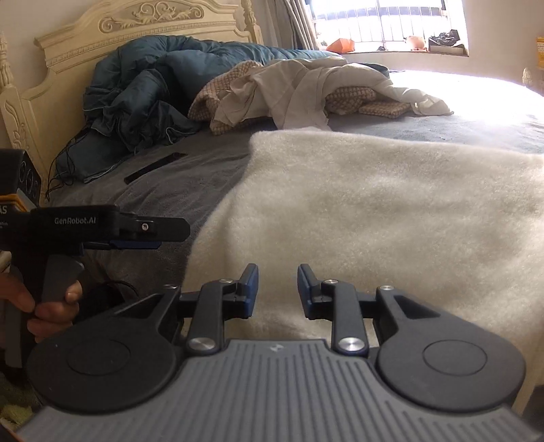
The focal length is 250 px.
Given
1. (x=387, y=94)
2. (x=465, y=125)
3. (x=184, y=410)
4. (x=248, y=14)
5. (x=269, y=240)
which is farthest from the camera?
(x=248, y=14)

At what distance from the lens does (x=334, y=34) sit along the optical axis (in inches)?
97.99

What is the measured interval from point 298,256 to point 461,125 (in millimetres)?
512

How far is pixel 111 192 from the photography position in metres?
0.49

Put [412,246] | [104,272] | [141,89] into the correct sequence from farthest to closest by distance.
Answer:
[141,89] → [104,272] → [412,246]

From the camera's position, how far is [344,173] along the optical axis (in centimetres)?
27.0

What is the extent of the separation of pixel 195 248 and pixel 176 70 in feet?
2.72

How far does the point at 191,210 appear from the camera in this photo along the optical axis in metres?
0.35

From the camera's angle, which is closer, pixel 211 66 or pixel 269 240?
pixel 269 240

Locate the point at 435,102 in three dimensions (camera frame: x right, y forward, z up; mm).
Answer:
(404, 510, 271)

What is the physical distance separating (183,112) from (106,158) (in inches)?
12.73

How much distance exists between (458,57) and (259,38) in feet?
5.74

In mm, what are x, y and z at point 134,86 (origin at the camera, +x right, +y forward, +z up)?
(-497, 717, 435)

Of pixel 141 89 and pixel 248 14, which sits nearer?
pixel 141 89

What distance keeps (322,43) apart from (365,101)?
2.23 meters

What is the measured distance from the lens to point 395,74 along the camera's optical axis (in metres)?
1.22

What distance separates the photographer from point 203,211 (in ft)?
1.11

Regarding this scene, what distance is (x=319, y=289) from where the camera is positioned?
10.0 cm

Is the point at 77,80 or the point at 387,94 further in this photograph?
the point at 77,80

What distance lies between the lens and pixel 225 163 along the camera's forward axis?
479mm

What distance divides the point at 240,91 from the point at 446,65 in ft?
6.83

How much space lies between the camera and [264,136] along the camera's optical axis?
36.8cm

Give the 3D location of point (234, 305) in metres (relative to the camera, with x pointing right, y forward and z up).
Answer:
(-0.016, 0.092, -0.037)
